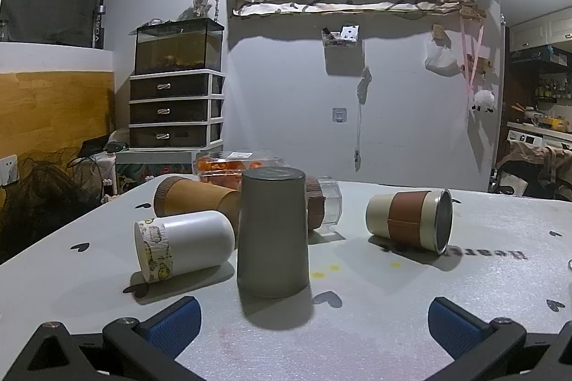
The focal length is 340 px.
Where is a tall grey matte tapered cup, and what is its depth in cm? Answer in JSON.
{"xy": [273, 221], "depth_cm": 30.6}
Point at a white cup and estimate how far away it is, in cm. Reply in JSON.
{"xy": [172, 246], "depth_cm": 31.2}
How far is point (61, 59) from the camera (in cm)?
94.0
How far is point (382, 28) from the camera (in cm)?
116.4
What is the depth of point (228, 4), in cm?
116.9
